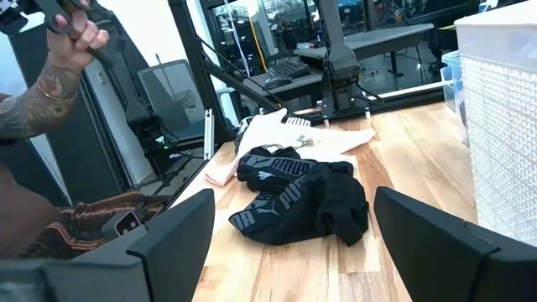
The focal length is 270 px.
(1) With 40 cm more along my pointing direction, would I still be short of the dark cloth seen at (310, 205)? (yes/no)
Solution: no
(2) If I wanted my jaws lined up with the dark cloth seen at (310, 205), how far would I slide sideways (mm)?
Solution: 38 mm to the right
